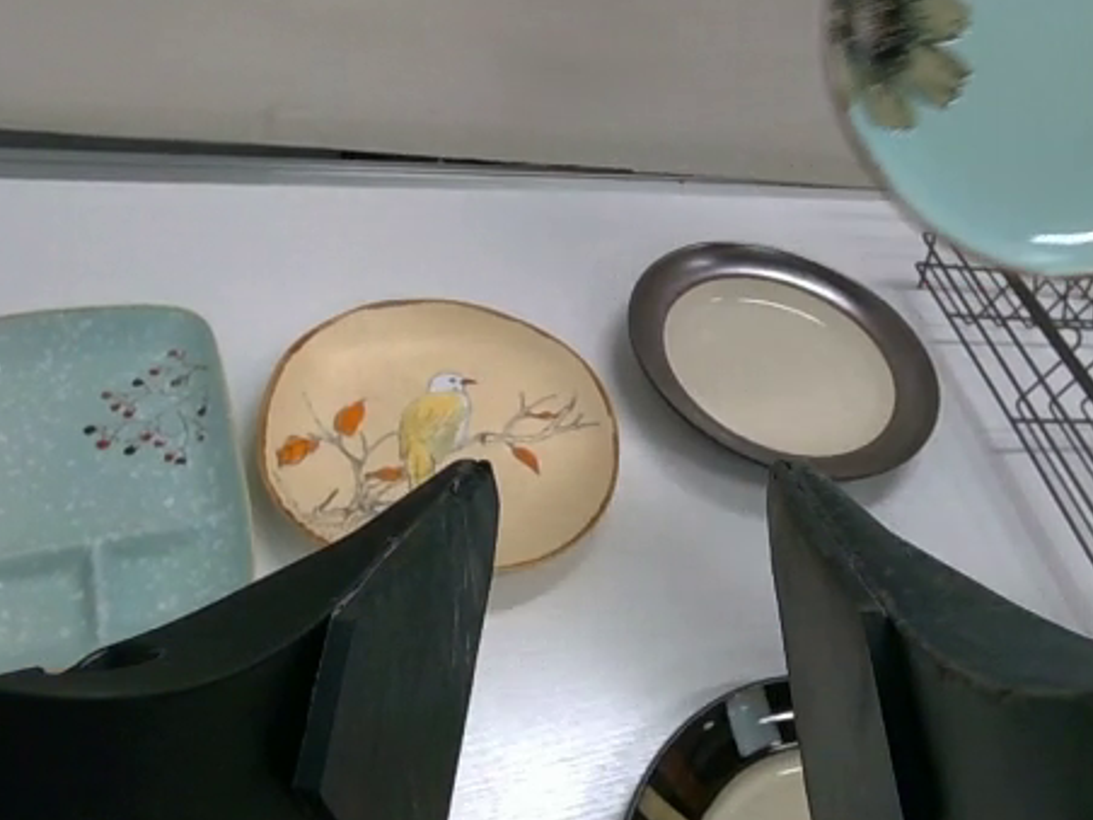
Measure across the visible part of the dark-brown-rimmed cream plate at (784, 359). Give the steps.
Physical span ~ 21.9 cm
Opposite edges: (637, 288), (929, 434)
Span in the image = sqrt((929 - 637)**2 + (434 - 288)**2) = 326 px
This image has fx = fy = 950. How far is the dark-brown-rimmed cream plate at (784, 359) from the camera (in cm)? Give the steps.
Distance from the camera = focal length * physical span / span in the image = 950 * 21.9 / 326 = 63.8 cm
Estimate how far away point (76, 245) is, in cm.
57.4
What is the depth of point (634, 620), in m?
0.497
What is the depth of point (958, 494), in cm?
63.2
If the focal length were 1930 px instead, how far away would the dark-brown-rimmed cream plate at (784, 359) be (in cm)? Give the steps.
Distance from the camera = focal length * physical span / span in the image = 1930 * 21.9 / 326 = 129.7 cm
